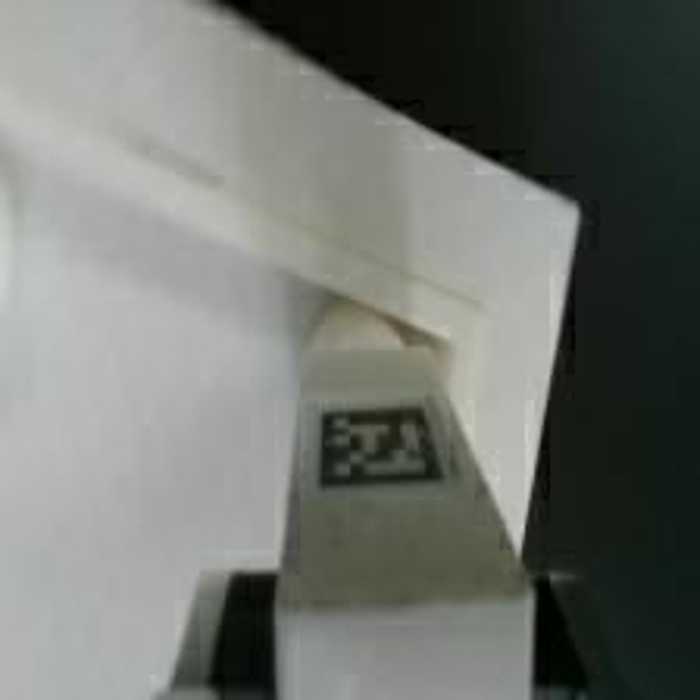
Along the camera's viewing axis, point x=154, y=632 is 150 mm out.
Point x=660, y=254 sits 159 mm from the camera.
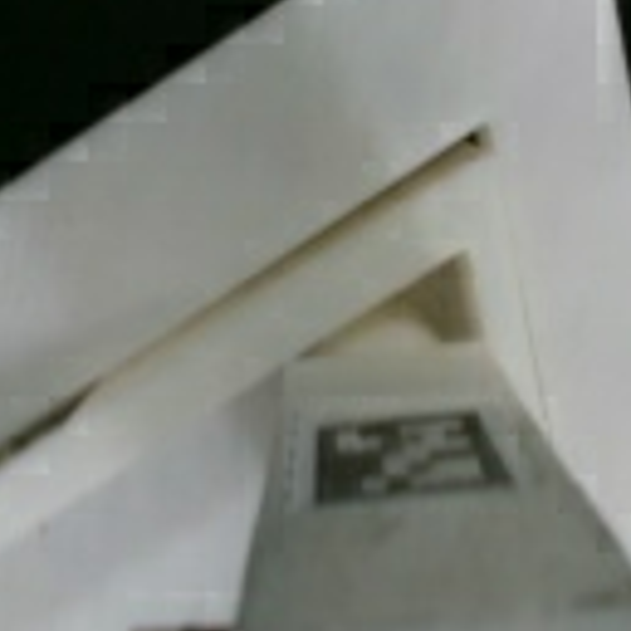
Along the camera's viewing axis, point x=447, y=256 is 111 mm out.
Point x=339, y=12 sits 109 mm from the camera.
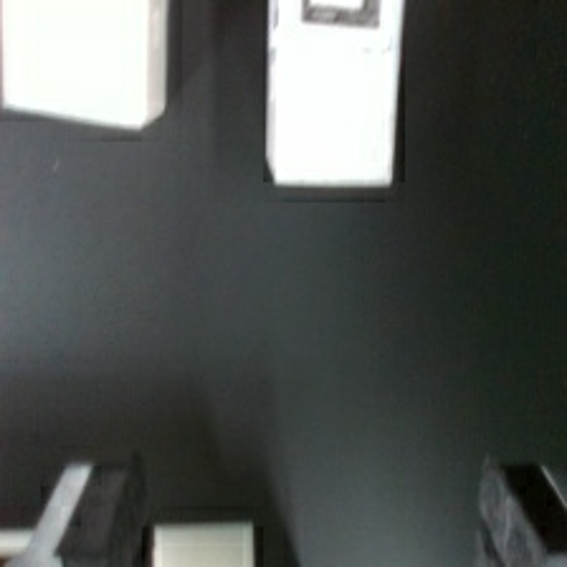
Along the camera's viewing axis, point x=11, y=522 is 134 mm out.
Point x=545, y=317 sits 149 mm from the camera.
